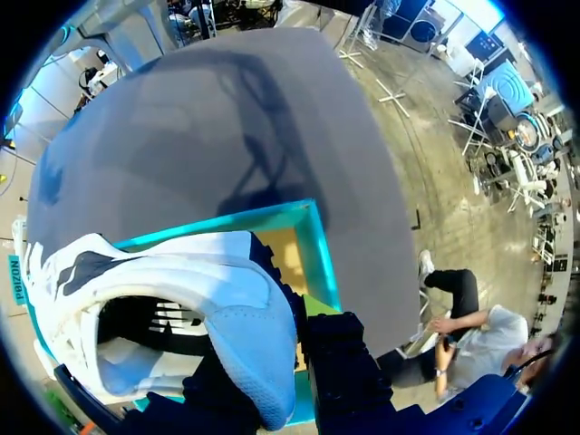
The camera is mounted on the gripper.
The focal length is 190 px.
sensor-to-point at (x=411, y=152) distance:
1255 millimeters
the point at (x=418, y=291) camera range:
332 millimeters
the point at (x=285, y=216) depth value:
209 millimeters
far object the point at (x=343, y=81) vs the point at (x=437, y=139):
The point at (x=437, y=139)
